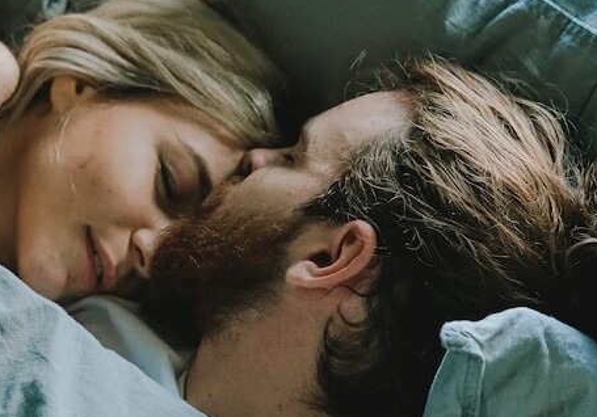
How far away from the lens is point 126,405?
80cm

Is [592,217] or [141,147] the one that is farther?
[141,147]

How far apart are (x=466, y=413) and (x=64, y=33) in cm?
67

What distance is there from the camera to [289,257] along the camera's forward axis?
3.11ft

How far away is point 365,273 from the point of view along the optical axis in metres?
0.92

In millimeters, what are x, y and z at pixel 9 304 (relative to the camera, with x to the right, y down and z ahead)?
(-229, 77, 825)

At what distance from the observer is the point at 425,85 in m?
1.02

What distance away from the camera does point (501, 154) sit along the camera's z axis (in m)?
0.94

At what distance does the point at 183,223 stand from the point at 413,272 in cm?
25

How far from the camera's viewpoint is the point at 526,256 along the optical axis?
2.94 feet

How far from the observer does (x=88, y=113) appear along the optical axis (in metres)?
1.14

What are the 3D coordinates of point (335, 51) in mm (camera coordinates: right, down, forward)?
(40, -171, 1145)

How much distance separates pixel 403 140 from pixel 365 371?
220 millimetres

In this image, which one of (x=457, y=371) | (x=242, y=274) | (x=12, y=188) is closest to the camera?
(x=457, y=371)

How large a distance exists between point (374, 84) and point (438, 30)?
9cm

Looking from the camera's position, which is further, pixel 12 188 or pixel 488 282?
pixel 12 188

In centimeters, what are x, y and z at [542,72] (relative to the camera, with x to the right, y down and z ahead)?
(23, -13, 101)

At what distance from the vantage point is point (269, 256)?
0.95 m

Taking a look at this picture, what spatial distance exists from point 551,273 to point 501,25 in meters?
0.27

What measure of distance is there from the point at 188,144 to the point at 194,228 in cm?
13

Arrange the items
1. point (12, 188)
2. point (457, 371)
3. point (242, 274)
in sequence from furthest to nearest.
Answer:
point (12, 188)
point (242, 274)
point (457, 371)

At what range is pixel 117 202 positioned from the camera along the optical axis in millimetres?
1062
